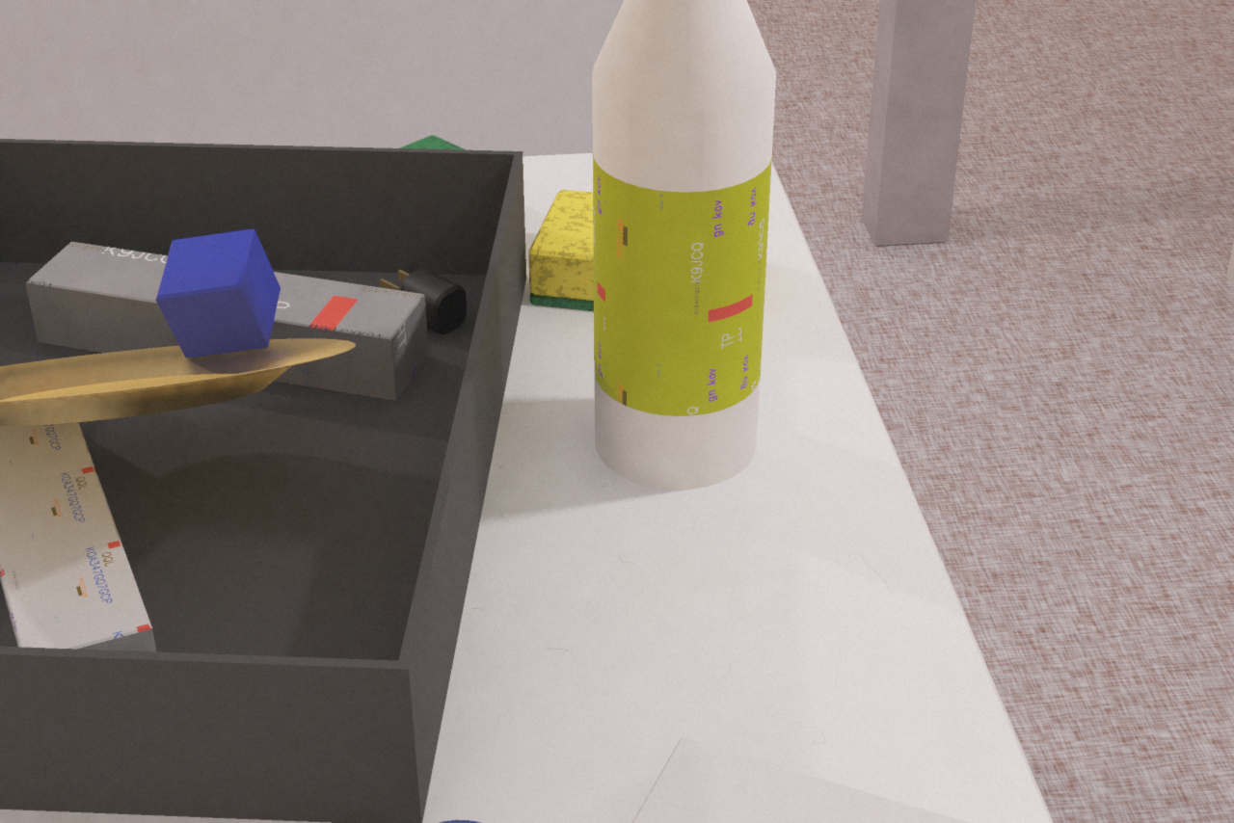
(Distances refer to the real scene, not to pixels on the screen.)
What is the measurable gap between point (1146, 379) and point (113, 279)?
157.8cm

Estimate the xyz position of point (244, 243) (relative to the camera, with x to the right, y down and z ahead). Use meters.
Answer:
(-0.167, -0.075, 0.820)

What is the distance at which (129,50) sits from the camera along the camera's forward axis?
4.293ft

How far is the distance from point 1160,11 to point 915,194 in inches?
40.29

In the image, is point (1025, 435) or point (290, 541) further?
point (1025, 435)

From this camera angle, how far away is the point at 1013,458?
2.07 m

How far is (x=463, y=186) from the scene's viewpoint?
958mm

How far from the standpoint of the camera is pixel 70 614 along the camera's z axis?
27.32 inches

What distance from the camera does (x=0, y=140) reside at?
0.96m

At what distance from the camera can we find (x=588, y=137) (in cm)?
138.8

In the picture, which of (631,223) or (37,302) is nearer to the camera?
(631,223)

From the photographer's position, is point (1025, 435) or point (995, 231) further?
point (995, 231)

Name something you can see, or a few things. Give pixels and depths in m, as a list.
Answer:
- charger (438, 298): 0.920 m
- box (64, 547): 0.728 m

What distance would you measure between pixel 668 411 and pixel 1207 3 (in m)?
2.73

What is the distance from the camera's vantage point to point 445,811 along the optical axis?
0.66m

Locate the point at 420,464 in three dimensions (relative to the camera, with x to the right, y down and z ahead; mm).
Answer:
(-90, 25, 840)

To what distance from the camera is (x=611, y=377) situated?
813 mm

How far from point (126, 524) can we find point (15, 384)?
0.258ft
